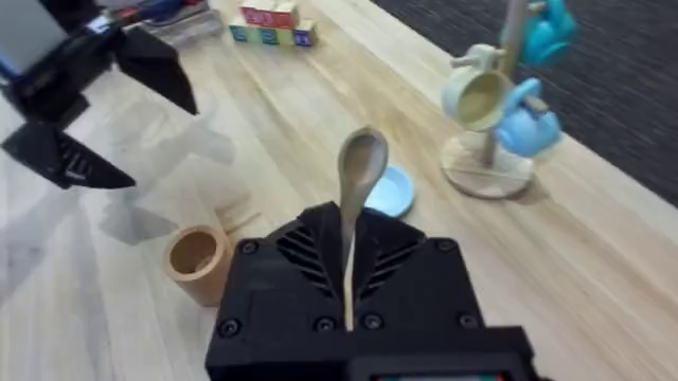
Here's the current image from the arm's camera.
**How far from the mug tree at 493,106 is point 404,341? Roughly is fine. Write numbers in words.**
twelve inches

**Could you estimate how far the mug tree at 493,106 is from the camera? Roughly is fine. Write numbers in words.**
fourteen inches

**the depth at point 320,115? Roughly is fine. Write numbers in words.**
twenty-one inches

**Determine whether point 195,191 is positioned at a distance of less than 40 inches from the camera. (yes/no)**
yes

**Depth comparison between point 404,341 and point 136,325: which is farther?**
point 136,325

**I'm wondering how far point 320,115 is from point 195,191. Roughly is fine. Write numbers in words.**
eight inches

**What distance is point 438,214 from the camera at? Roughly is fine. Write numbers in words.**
seventeen inches

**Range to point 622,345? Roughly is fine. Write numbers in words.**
thirteen inches

